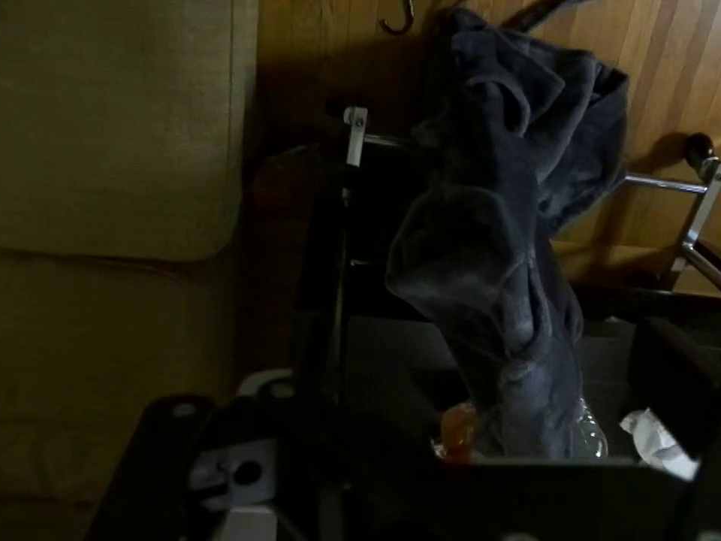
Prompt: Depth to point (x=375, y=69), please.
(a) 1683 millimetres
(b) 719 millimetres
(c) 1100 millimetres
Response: c

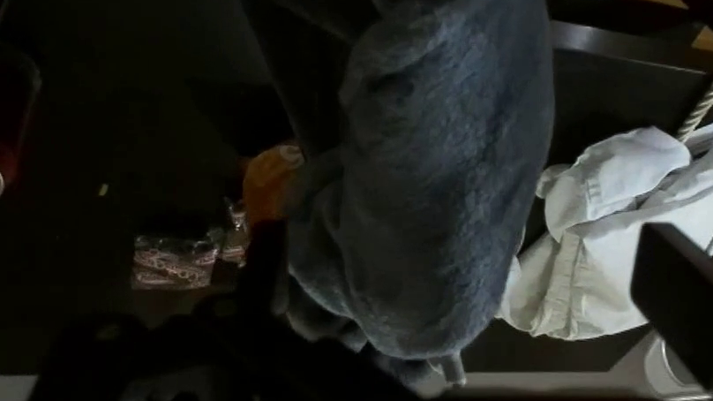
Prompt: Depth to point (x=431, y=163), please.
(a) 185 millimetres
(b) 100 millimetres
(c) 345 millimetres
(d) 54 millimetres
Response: a

